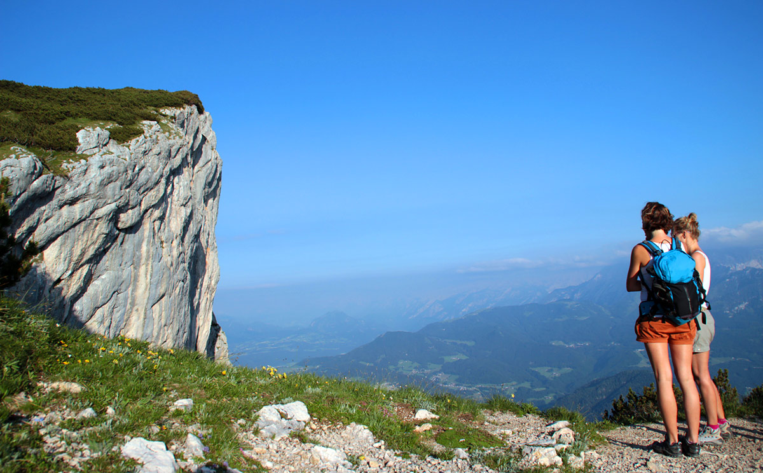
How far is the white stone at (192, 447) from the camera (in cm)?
504.3
